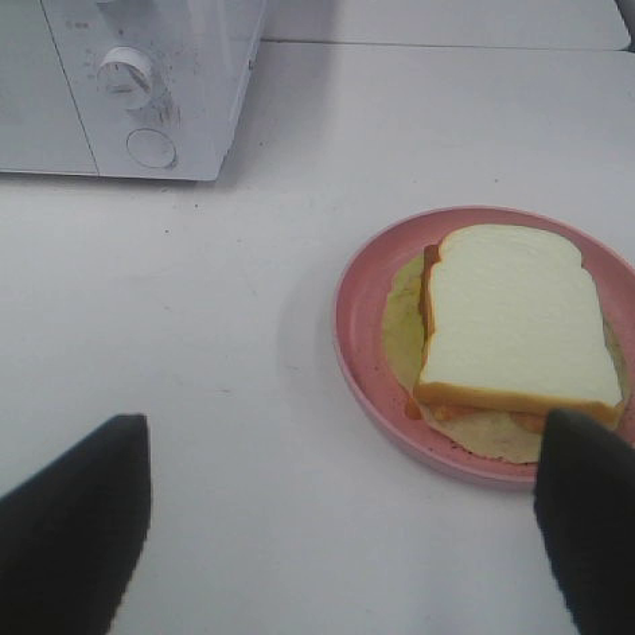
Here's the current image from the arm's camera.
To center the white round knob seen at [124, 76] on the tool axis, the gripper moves 13.6 centimeters left and 4.3 centimeters up.
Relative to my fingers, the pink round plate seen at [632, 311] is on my right.
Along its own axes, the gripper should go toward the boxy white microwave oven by 17.0 centimeters left and 3.7 centimeters up.
